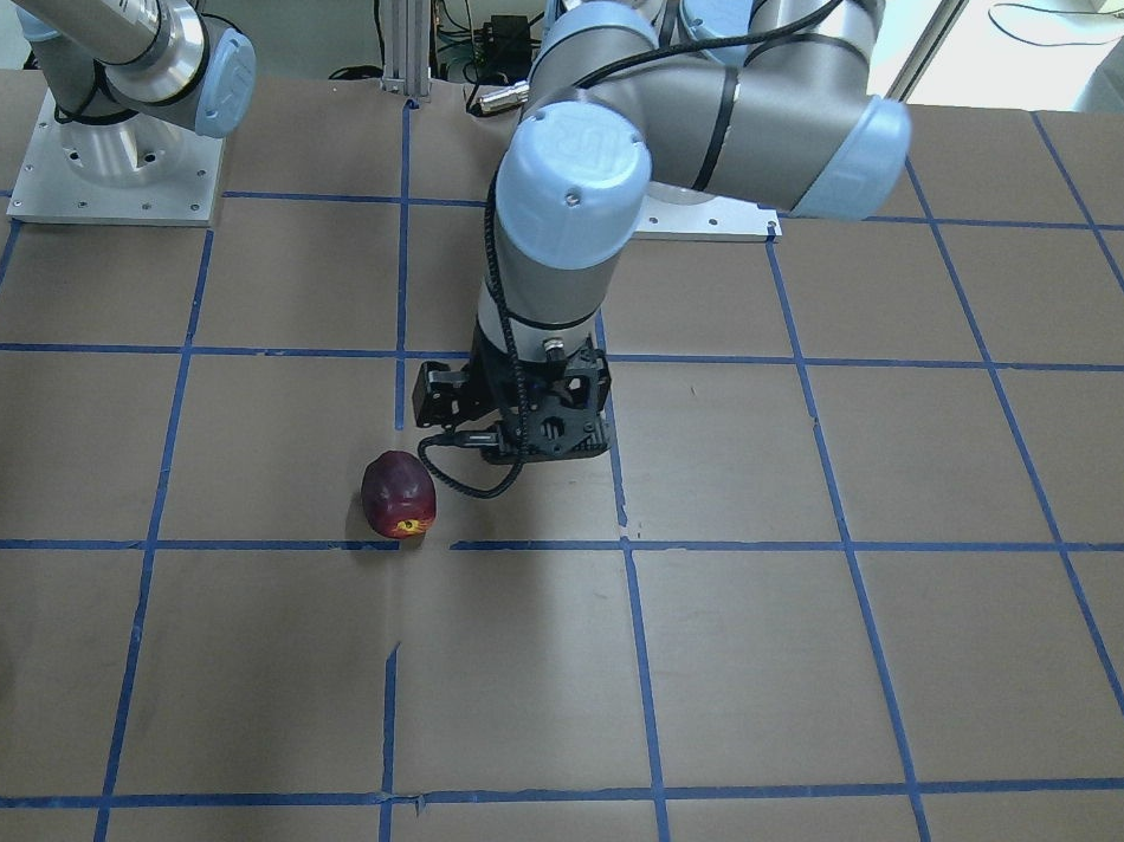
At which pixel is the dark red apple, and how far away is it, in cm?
(398, 490), 80.4 cm
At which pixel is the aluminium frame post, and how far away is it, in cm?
(405, 14), 109.0 cm
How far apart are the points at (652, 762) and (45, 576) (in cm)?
61.5
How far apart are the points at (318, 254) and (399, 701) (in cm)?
55.6
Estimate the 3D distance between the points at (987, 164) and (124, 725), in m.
1.309
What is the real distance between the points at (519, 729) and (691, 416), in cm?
40.1
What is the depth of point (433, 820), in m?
0.725
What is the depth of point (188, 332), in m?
0.977
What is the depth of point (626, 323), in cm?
101.0
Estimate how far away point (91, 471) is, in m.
0.876
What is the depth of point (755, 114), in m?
0.468
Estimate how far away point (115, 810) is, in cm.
71.7
